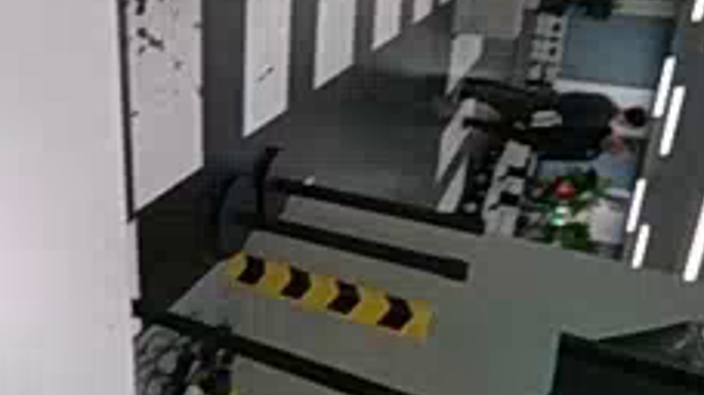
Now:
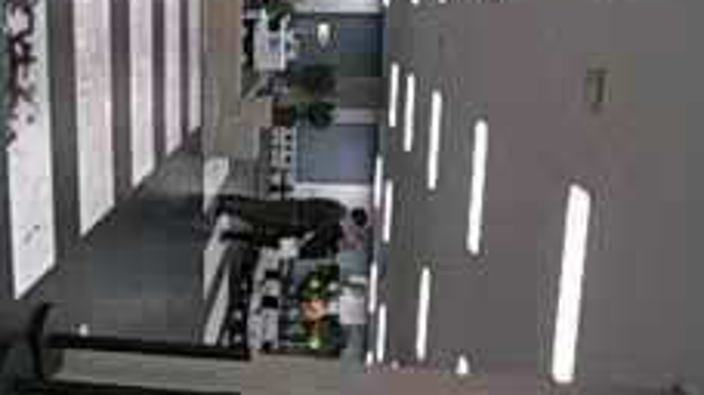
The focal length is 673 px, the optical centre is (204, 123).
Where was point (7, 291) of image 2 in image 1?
[237, 126]
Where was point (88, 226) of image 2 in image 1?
[322, 80]
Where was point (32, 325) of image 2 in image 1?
[258, 165]
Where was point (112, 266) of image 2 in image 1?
[344, 128]
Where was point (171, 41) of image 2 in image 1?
out of view
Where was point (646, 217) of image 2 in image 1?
out of view
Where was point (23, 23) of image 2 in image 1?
out of view
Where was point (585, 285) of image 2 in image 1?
out of view
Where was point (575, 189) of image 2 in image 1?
out of view
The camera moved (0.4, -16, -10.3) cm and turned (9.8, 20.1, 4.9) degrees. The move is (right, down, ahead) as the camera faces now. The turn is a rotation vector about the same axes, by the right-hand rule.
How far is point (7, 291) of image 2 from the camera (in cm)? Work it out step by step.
Match in image 1: (237, 126)
Lens distortion: small
Corrected for the turn = (237, 126) rotated by (-9.8, -20.1, -4.9) degrees = (-2, 254)
Disparity in y = 254 - 291 = -37 px
Pixels from centre = 254 - 123 = 131 px
Depth = (focal length * move down - pixels from centre * move ahead) / disparity = (673 * (-16) - 131 * (-10.3)) / (-37) = (-10768 - (-1349.3)) / (-37) = -9418.7 / (-37) = 254.6 cm
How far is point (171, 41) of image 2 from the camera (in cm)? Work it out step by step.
Match in image 1: out of view, so can't triangulate
Estimated depth: about 514.6 cm
